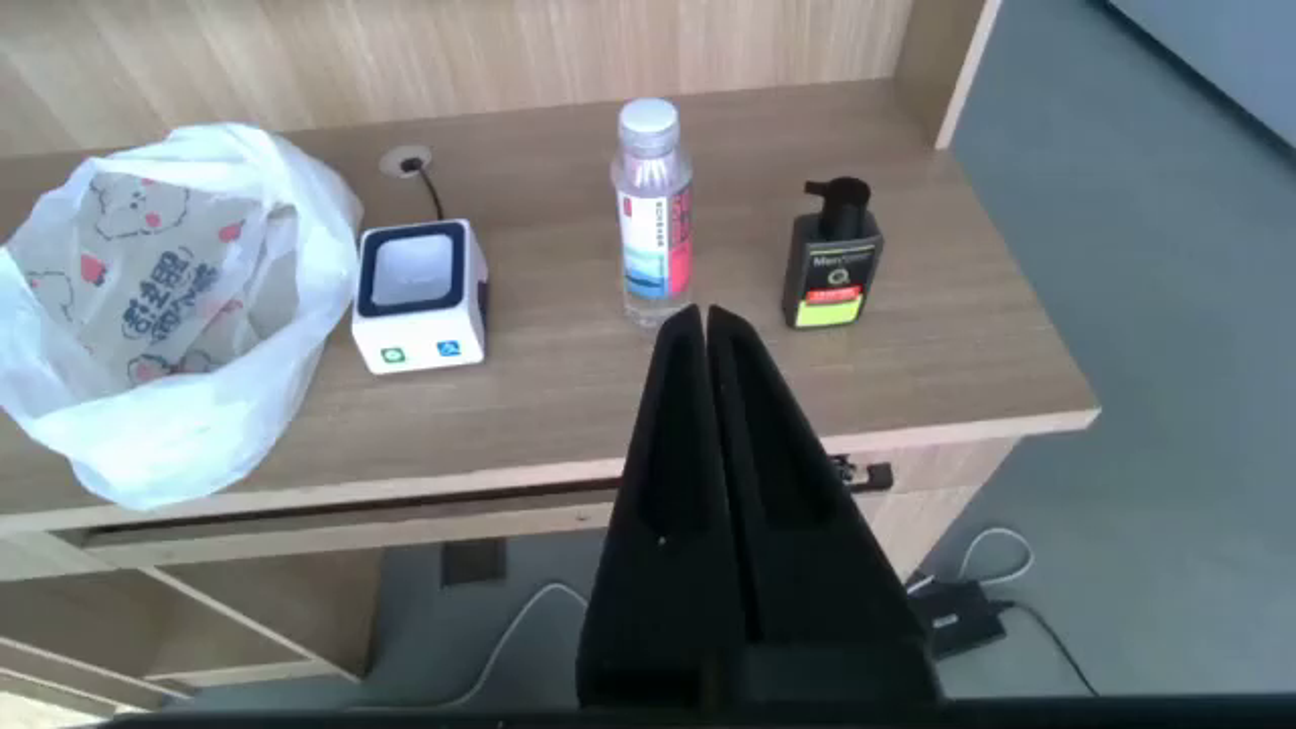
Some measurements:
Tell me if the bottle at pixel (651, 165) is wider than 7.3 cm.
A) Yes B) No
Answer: B)
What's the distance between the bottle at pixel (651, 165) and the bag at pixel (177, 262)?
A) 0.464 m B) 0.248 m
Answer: A)
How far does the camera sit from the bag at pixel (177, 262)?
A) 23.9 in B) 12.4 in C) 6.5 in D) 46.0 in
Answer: A)
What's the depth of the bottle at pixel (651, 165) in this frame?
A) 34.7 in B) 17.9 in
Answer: B)
